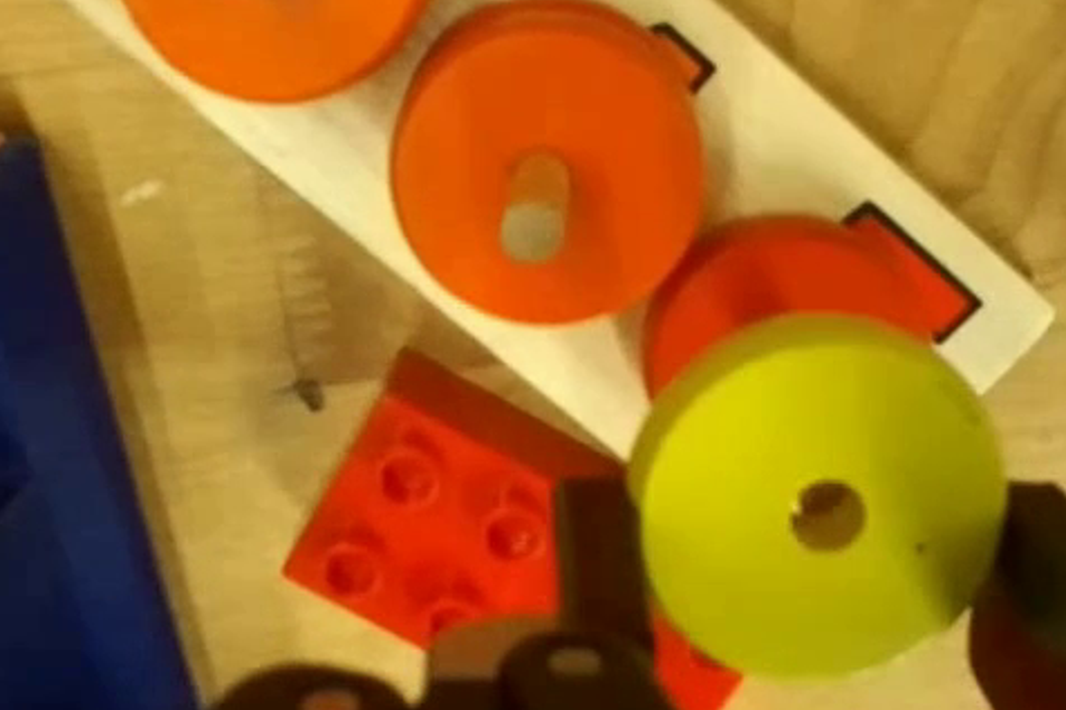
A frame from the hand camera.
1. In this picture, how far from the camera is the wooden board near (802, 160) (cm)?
About 21.3 cm.
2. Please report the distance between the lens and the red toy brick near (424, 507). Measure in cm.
About 22.3 cm.
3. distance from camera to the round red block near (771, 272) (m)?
About 0.205 m.
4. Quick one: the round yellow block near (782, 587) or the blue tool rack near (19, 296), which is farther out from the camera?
The blue tool rack.
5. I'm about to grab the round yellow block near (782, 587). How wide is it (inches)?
About 1.4 in.
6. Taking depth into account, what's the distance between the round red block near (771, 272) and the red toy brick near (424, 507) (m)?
About 0.057 m.
